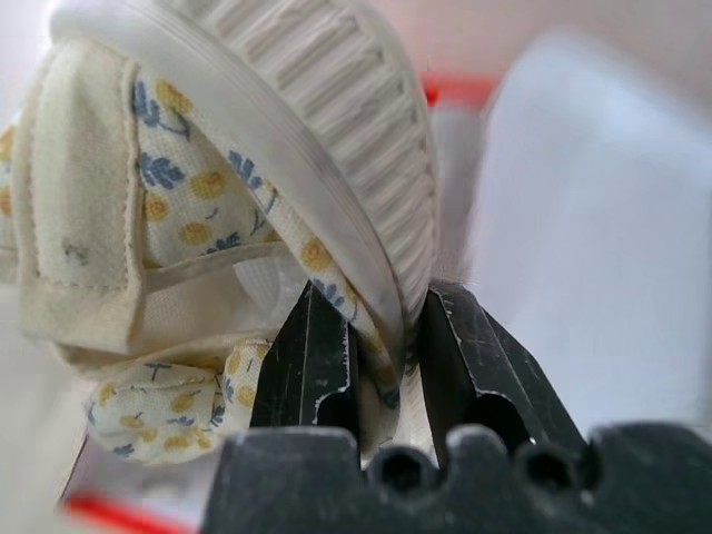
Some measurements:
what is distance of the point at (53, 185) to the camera 6.9 centimetres
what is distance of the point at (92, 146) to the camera 6.8 centimetres
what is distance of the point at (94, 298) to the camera 7.8 centimetres
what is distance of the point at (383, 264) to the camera 6.7 centimetres
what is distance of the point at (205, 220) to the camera 7.6 centimetres
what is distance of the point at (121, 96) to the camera 6.5 centimetres
